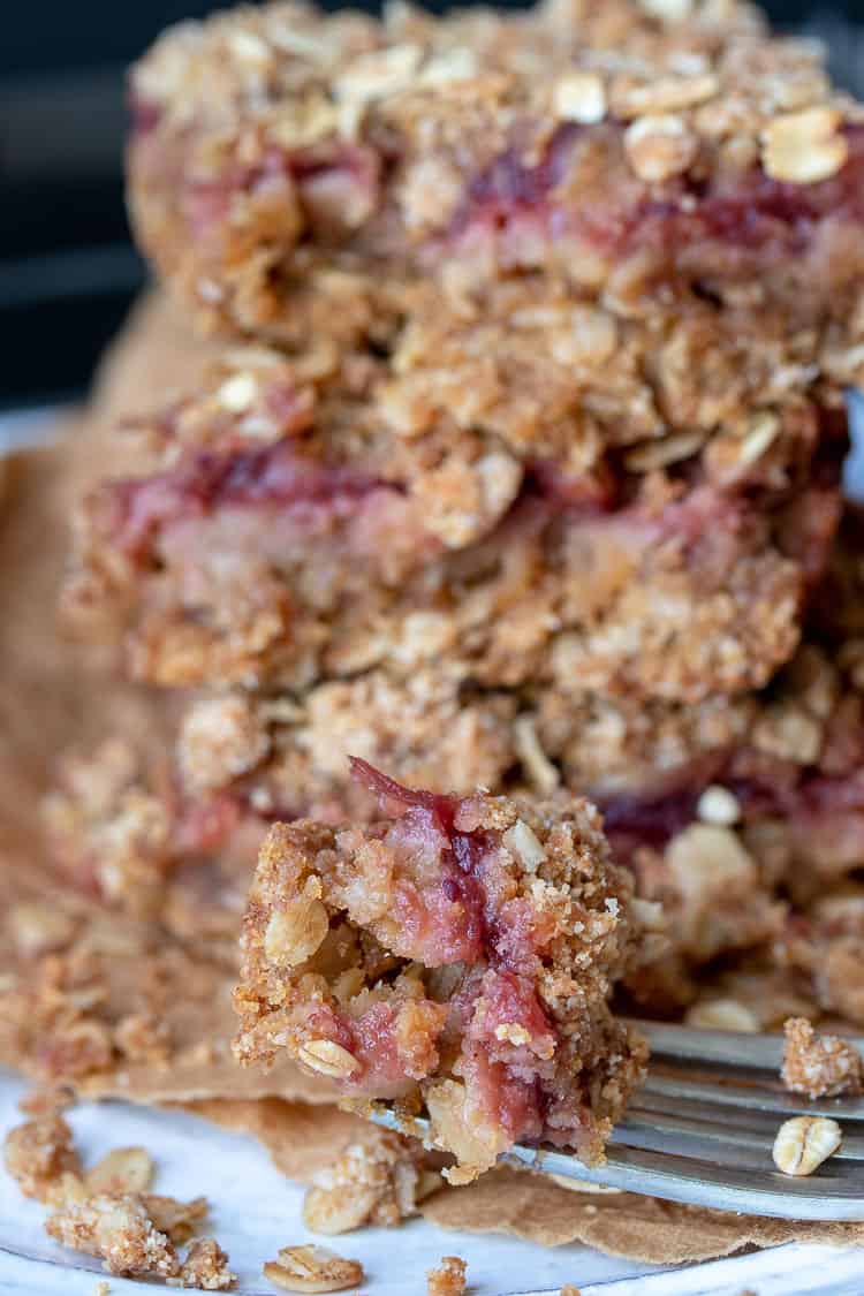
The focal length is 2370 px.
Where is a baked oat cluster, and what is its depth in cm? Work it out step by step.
Location: (448, 968)
Endpoints: (254, 879), (643, 1054)
Size in the image = √((643 - 254)² + (1054 - 879)²) = 427 px
Real size ≈ 2.8 cm
Distance = focal length × real size / size in the image = 2370 × 2.8 / 427 = 15.5 cm
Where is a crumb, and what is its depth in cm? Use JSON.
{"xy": [370, 1184], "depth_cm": 17.0}
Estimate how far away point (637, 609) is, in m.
0.19
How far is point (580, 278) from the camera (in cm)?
18.9
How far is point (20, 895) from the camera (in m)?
0.21
